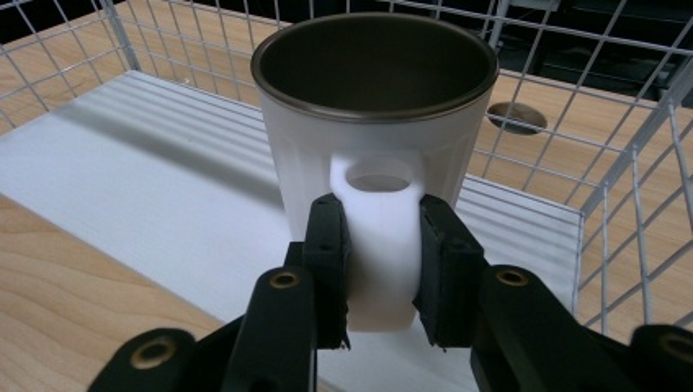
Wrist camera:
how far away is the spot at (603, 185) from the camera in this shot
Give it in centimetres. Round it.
19 centimetres
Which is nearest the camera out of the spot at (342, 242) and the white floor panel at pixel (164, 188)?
the spot at (342, 242)
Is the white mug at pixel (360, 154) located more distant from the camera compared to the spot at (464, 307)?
yes
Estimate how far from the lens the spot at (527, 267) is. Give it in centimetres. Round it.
18 centimetres
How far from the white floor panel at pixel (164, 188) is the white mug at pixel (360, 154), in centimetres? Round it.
17 centimetres
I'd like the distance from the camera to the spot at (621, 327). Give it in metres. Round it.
0.18 metres
